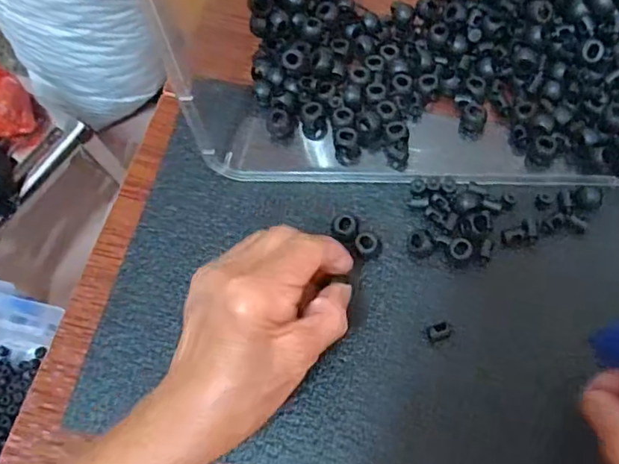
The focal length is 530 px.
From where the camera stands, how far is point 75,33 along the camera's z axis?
33.03 inches

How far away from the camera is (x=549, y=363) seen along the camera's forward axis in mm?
306

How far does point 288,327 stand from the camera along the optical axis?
24.6cm

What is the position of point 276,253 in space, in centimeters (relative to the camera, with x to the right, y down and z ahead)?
(-1.5, 1.1, 25.9)

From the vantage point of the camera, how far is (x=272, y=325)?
0.24 meters

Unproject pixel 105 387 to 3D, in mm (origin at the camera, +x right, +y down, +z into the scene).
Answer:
(-118, 92, 325)

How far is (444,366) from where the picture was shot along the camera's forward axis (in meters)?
0.31

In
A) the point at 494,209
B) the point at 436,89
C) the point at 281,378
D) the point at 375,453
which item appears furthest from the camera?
the point at 436,89

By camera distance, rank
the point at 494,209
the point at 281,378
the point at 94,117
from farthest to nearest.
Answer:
the point at 94,117 > the point at 494,209 > the point at 281,378

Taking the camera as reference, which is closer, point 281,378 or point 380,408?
point 281,378

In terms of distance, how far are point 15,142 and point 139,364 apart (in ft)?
2.05

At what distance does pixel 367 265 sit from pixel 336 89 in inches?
5.11

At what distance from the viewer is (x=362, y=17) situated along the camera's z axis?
40.5 cm

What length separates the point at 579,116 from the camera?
340 mm

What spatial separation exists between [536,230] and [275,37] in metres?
0.23

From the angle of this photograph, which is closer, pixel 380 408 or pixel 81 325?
pixel 380 408

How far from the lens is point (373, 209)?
0.35 metres

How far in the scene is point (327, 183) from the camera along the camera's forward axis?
1.191 ft

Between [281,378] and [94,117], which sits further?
[94,117]

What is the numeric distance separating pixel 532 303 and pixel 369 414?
0.399 feet

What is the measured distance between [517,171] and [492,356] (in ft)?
0.42

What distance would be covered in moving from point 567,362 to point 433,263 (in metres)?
0.10

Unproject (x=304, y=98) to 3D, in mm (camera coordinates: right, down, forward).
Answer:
(-2, -92, 373)
